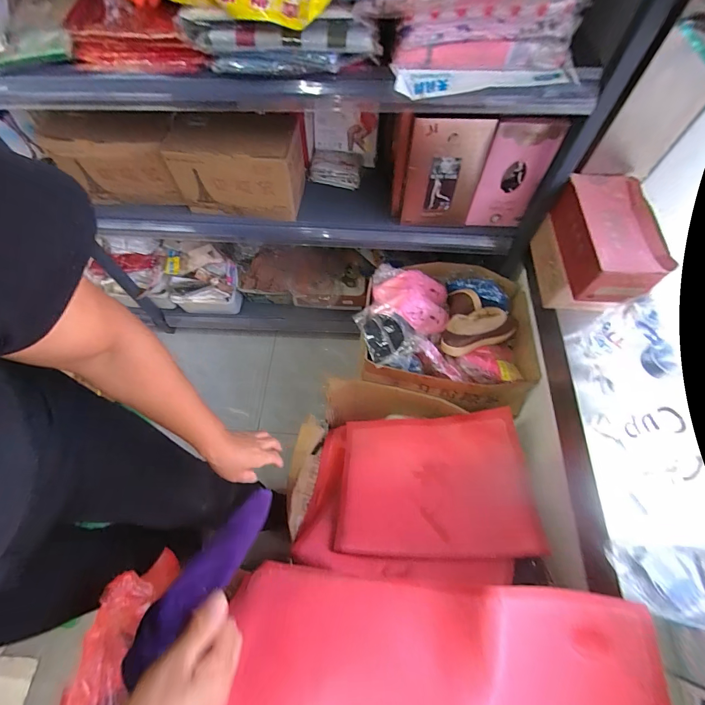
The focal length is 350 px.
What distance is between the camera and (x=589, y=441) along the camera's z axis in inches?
26.59

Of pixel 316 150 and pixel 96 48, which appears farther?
pixel 316 150

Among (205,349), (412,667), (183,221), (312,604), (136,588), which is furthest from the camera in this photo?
(205,349)

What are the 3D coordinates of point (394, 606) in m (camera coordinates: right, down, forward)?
(0.059, 0.359, 0.492)

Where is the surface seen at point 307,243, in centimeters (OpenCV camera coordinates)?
(-12.1, -29.6, 93.9)

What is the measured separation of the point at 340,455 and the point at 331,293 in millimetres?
545

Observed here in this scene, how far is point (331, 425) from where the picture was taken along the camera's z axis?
1087 millimetres

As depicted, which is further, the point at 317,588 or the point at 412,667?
the point at 317,588

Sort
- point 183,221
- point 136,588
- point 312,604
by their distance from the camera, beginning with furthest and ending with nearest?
point 183,221 > point 136,588 > point 312,604

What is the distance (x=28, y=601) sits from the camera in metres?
0.504

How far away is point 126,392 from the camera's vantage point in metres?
0.401

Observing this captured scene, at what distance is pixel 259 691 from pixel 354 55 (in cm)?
90.5

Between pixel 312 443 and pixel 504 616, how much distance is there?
24.51 inches

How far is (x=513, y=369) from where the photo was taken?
35.42 inches

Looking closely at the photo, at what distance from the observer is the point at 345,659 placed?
454 mm

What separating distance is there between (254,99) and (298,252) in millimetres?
595

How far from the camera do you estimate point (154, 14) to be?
58.0 centimetres

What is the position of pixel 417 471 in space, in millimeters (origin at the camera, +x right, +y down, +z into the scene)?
(164, 303, 882)

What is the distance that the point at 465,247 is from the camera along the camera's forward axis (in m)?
0.904

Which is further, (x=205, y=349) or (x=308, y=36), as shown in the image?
(x=205, y=349)

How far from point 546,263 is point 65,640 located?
1.572 metres

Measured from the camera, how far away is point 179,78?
618 mm

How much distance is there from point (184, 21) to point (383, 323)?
66.2cm
